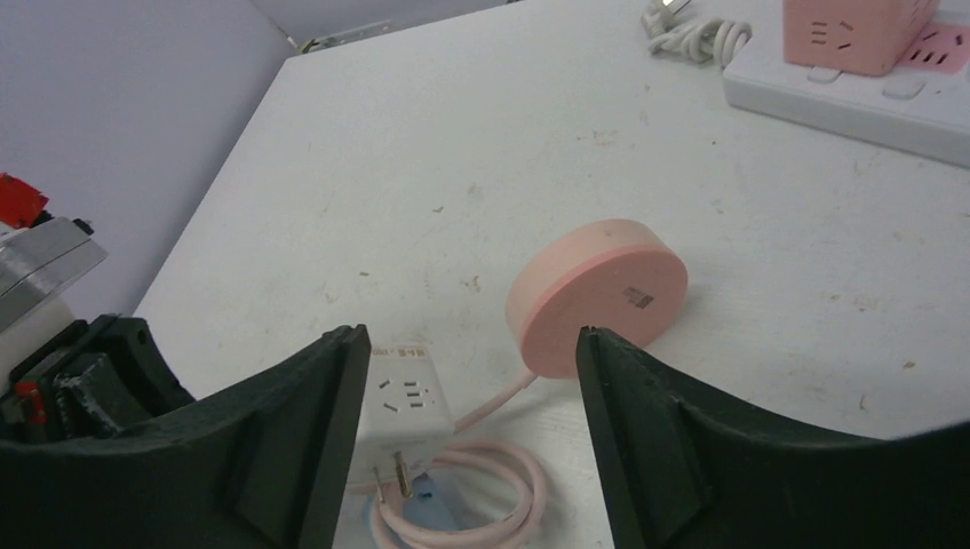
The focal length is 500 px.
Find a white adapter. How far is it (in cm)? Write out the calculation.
Position in the image: (405, 428)
Edges: (394, 483), (421, 346)
Size in pixels = √((421 − 394)² + (483 − 346)²) = 140 px
Real size ≈ 7.0 cm
Depth = focal length × real size / size in pixels = 500 × 7.0 / 140 = 25.0 cm
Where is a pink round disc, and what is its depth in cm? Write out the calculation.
Position in the image: (604, 280)
Edges: (512, 332), (677, 257)
Size in pixels = √((677 − 512)² + (332 − 257)²) = 181 px
Real size ≈ 9.3 cm
Depth = focal length × real size / size in pixels = 500 × 9.3 / 181 = 25.7 cm
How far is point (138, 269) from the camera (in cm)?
68.7
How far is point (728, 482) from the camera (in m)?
0.061
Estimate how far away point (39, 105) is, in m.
0.584
